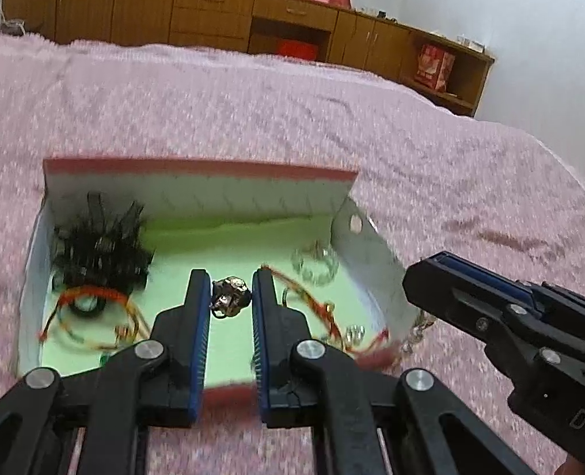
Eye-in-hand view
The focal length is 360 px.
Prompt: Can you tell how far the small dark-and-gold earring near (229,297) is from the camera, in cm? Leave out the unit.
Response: 12.9

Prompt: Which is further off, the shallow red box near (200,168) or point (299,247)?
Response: point (299,247)

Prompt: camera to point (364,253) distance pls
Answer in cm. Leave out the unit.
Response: 33.5

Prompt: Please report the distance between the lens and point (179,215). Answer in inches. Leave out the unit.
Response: 11.5

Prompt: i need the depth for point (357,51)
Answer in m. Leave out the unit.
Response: 2.238

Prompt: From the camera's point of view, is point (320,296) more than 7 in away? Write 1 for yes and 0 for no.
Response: 1

